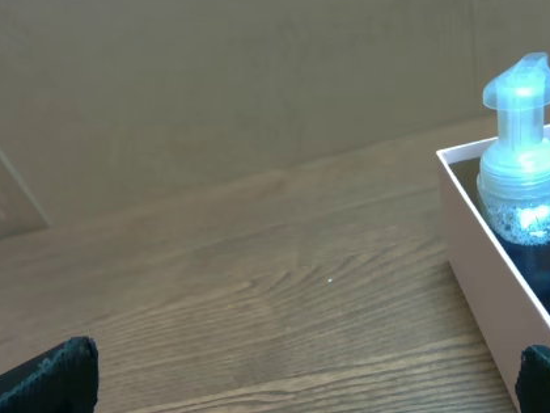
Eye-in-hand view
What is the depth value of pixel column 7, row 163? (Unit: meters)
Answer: It's about 0.637 meters away.
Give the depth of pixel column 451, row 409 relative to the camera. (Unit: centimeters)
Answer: I'd say 24.1 centimeters.
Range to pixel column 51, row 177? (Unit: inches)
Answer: Roughly 25.4 inches from the viewpoint.
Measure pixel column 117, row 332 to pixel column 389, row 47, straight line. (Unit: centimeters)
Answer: Roughly 45.4 centimeters in a straight line.
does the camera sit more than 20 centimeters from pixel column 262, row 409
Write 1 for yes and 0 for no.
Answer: 1
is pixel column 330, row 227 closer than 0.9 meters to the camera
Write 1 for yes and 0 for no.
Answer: 1
